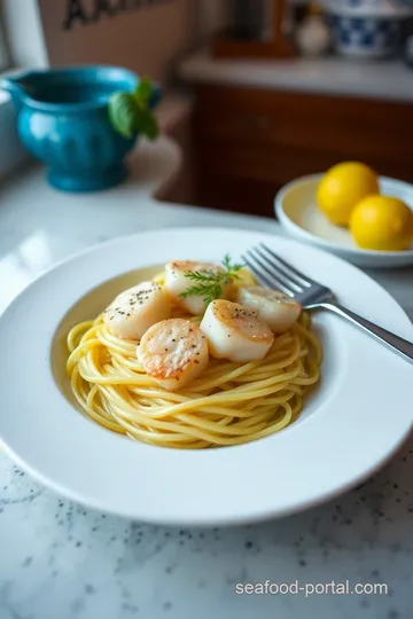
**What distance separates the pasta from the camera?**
The depth is 54.6 centimeters.

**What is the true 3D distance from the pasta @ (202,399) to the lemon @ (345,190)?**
It comes to 27.3 centimeters.

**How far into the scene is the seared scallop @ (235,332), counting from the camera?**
About 55.2 centimeters.

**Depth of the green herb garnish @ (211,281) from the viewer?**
It's roughly 59.7 centimeters from the lens.

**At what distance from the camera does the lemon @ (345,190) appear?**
I'd say 74.3 centimeters.

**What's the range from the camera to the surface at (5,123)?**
Roughly 84.5 centimeters from the viewpoint.

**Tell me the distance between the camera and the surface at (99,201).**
Looks like 82.7 centimeters.

